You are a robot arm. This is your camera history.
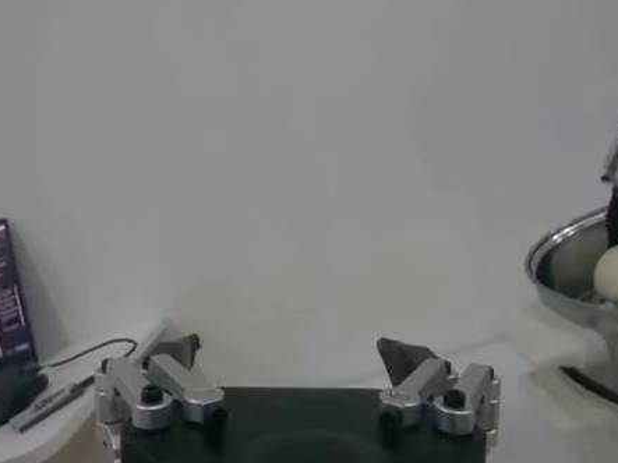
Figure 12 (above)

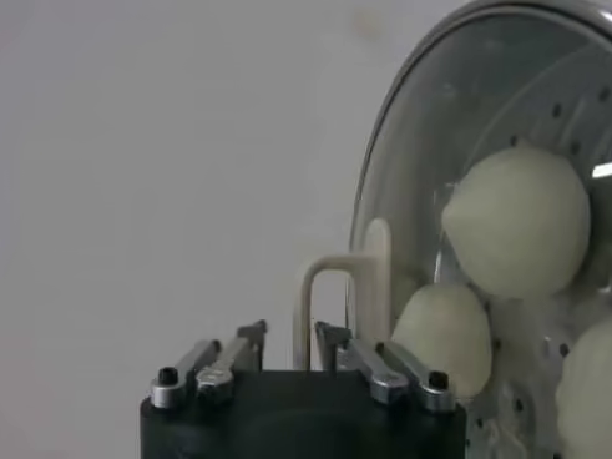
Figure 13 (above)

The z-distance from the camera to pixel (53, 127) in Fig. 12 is 77.7 centimetres.
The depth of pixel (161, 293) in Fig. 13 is 55.5 centimetres.
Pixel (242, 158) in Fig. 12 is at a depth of 75.2 centimetres.
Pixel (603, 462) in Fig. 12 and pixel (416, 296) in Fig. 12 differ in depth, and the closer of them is pixel (603, 462) in Fig. 12.
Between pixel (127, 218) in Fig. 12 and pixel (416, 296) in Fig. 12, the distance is 50.6 centimetres.
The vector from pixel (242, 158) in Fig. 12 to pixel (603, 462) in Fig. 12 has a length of 59.0 centimetres.
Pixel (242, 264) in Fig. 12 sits 77.4 centimetres from the camera.
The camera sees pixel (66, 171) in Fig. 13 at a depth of 54.8 centimetres.
